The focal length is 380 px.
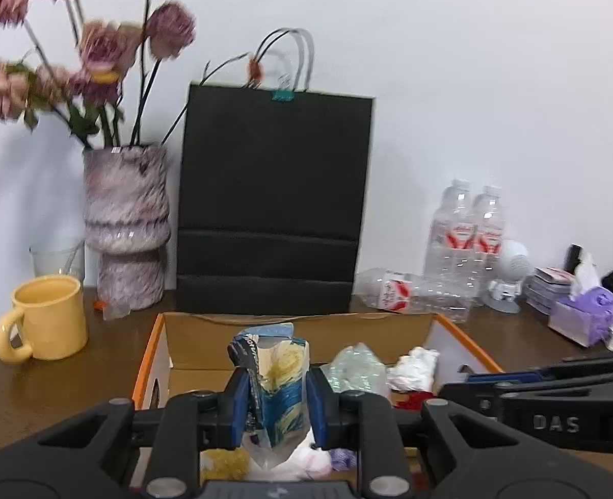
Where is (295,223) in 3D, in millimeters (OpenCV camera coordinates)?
(-15, -35, 520)

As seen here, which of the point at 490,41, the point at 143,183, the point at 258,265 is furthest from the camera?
the point at 490,41

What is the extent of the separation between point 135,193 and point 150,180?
0.095 feet

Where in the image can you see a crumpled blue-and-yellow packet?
(277, 390)

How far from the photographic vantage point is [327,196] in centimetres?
51.5

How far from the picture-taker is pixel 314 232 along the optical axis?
0.525m

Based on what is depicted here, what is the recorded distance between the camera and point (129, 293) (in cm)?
51.3

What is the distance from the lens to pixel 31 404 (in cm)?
29.3

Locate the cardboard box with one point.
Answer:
(297,334)

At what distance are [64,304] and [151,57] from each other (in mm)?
321

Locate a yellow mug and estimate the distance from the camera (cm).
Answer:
[45, 319], 35.8 cm

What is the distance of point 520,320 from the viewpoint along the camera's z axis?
0.636 m

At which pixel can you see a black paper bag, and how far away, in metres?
[272,201], 0.509 metres

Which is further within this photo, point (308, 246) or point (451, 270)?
point (451, 270)

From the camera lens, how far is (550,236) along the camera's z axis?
2.373 ft

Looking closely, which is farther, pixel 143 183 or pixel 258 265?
pixel 258 265

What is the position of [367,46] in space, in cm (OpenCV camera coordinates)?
(10.6, -34.0, 56.8)

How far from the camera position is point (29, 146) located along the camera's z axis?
0.528 metres

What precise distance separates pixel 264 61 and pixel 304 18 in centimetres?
10.1

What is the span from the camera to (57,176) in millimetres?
552

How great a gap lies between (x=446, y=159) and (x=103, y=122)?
0.556m
